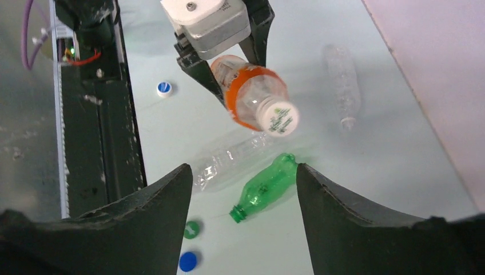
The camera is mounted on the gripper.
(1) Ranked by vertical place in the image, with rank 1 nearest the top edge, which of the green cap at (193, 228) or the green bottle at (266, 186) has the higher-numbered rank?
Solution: the green cap
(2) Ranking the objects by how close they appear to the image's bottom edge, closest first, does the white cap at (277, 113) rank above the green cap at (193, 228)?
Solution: no
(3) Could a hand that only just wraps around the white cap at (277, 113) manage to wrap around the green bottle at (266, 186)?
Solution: no
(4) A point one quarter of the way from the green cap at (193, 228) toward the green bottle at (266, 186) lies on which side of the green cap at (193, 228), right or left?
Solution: right
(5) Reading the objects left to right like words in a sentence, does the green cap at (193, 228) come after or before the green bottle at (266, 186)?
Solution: before
